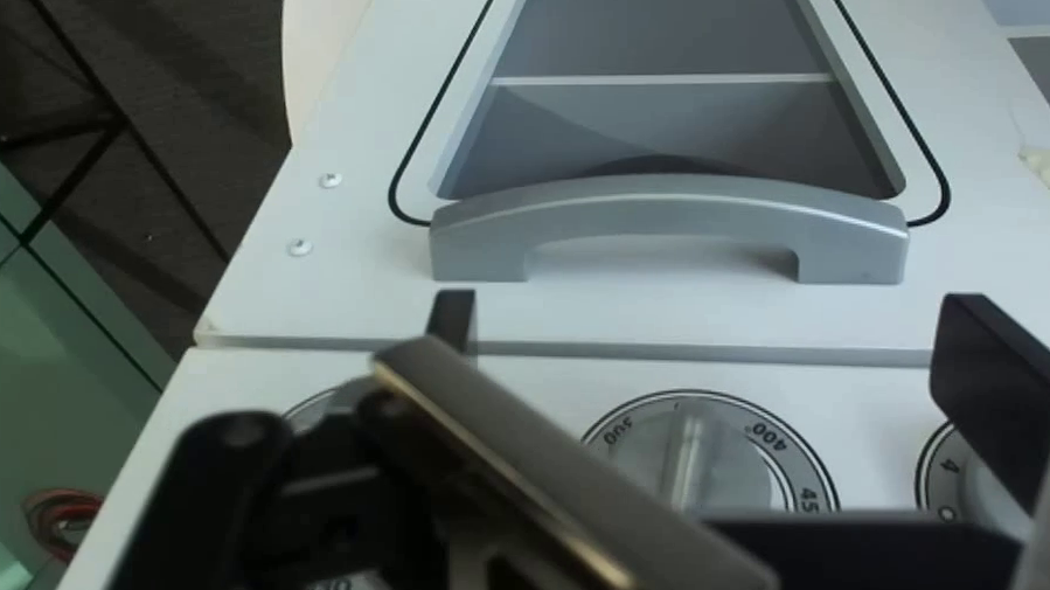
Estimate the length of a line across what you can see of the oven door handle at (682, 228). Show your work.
Real span ≈ 12.1 cm
Endpoints: (430, 226), (908, 230)
Span in pixels = √((908 - 430)² + (230 - 226)²) = 478 px
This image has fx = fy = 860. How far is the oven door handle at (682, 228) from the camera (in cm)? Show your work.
Distance from the camera = focal length · real span / span in pixels = 860 · 12.1 / 478 = 21.8 cm
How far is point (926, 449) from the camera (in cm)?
18.6
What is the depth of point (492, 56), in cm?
33.2
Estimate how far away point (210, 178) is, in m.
1.596
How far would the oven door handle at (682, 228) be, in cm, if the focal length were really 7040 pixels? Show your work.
Distance from the camera = focal length · real span / span in pixels = 7040 · 12.1 / 478 = 178.2 cm
